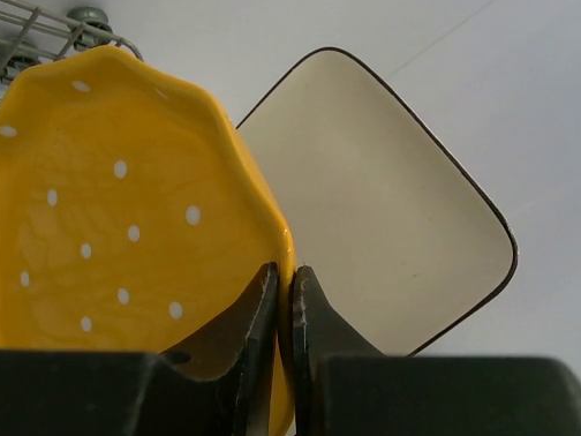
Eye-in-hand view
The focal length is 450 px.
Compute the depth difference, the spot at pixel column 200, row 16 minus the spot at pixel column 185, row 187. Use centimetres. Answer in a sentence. Compared with the spot at pixel column 185, row 187, the spot at pixel column 200, row 16 is farther from the lens by 21.7 cm.
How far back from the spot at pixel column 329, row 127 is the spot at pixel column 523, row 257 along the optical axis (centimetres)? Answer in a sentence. The spot at pixel column 523, row 257 is farther from the camera than the spot at pixel column 329, row 127 by 31.8 cm.
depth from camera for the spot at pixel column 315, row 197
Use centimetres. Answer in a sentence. Along the camera's viewing axis, the spot at pixel column 315, row 197 is 23.9 cm out.
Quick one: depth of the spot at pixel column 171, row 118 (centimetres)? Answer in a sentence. Along the camera's viewing axis, the spot at pixel column 171, row 118 is 17.1 cm out.
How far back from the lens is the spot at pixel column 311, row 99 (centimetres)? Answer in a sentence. The z-distance from the camera to the spot at pixel column 311, row 99 is 24.1 cm.
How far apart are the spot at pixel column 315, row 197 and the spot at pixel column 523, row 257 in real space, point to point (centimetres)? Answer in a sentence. The distance from the spot at pixel column 315, row 197 to the spot at pixel column 523, row 257 is 42.7 cm.
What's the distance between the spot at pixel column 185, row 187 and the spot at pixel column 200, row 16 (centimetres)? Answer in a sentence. Between the spot at pixel column 185, row 187 and the spot at pixel column 200, row 16, the distance is 27.1 cm.
